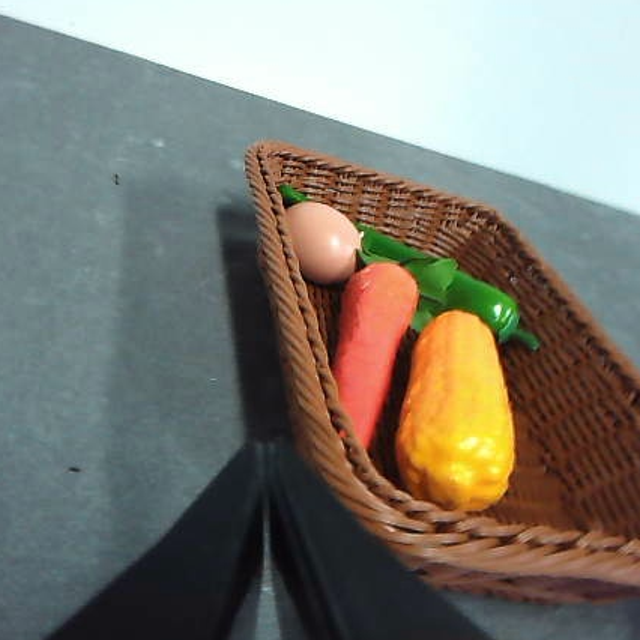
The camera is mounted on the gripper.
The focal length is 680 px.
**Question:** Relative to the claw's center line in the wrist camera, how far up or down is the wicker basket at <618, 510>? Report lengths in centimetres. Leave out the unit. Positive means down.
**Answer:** +13.1

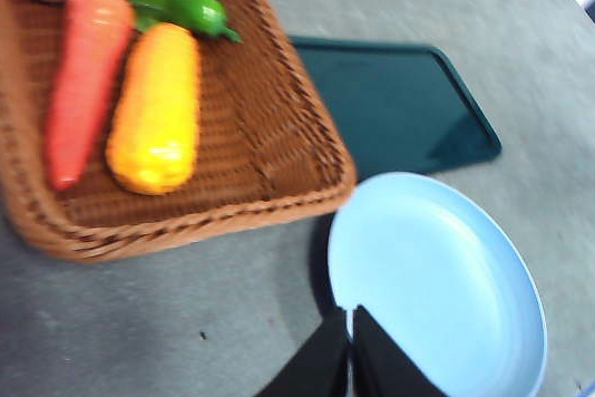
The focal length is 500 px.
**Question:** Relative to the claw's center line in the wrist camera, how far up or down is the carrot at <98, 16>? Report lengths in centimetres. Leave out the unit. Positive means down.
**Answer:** -6.6

